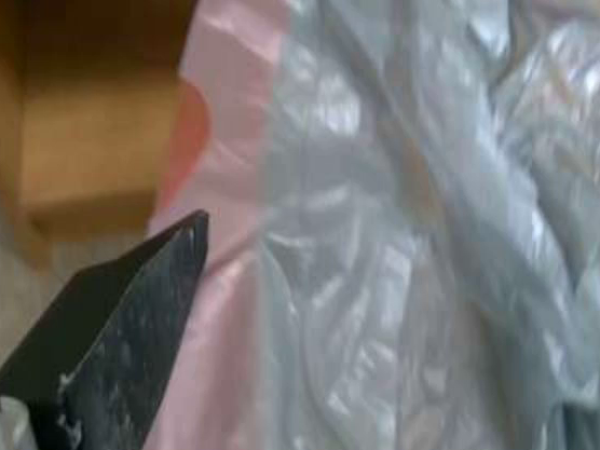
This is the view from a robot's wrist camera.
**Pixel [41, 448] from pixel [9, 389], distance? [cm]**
0.8 centimetres

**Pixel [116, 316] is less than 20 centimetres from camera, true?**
yep

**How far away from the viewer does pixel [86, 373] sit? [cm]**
8.4 centimetres

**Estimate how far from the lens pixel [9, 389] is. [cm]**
8.2 centimetres

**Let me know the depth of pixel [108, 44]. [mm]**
466 millimetres

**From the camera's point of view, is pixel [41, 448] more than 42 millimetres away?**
yep

